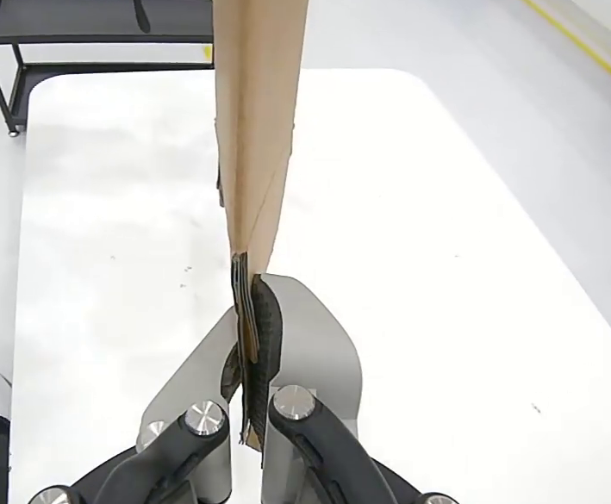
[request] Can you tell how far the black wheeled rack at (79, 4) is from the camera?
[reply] Approx. 1272 millimetres
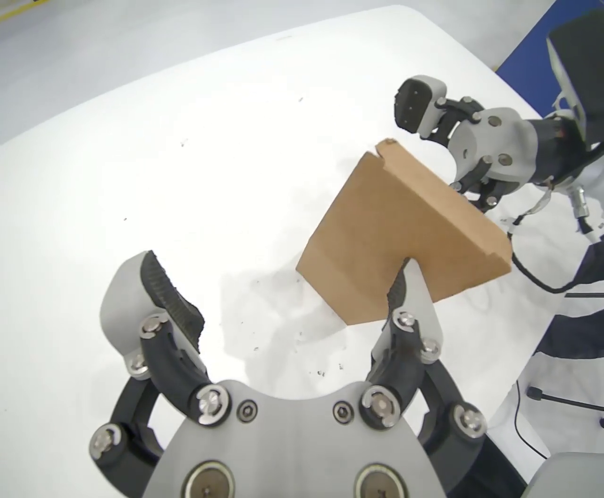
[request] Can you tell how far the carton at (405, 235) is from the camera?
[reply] Approx. 117 millimetres
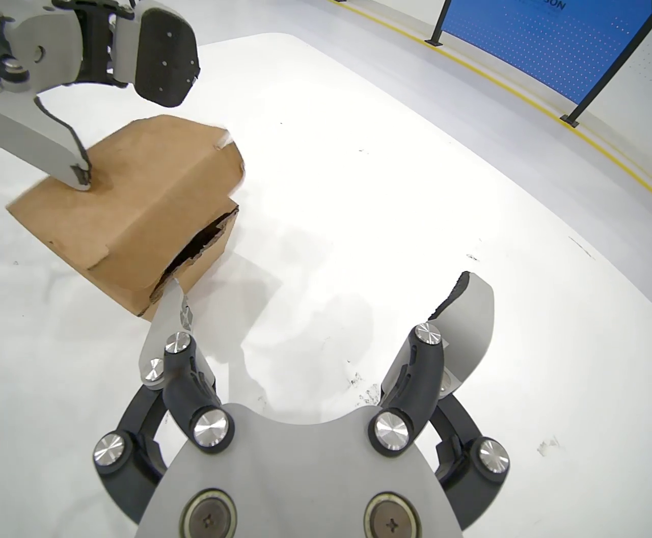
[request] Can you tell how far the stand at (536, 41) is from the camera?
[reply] Approx. 1581 millimetres
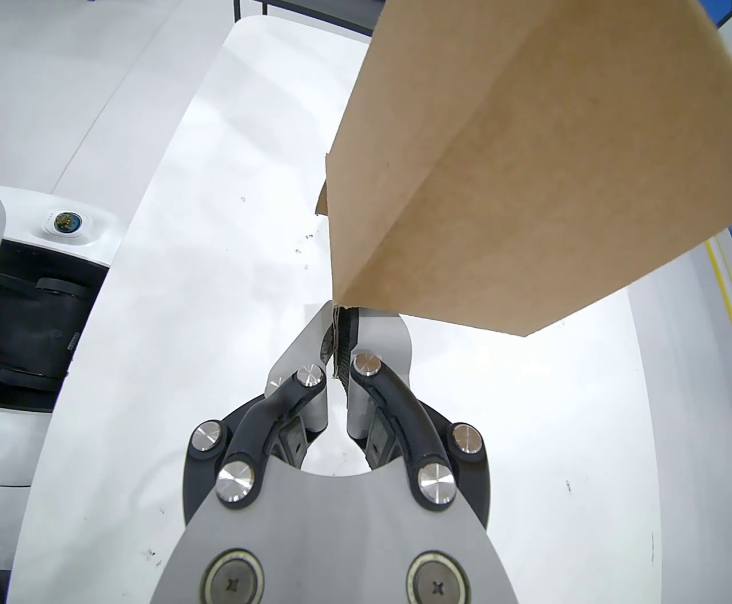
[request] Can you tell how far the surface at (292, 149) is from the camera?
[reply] Approx. 310 millimetres
